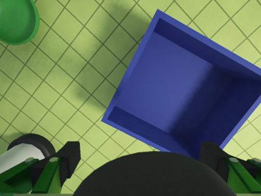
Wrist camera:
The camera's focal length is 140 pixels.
camera-to-bowl at 18,21 distance:
0.219 m.
depth to the point at 71,70:
0.237 m.
the bin at 183,90 distance to camera:
0.232 m.
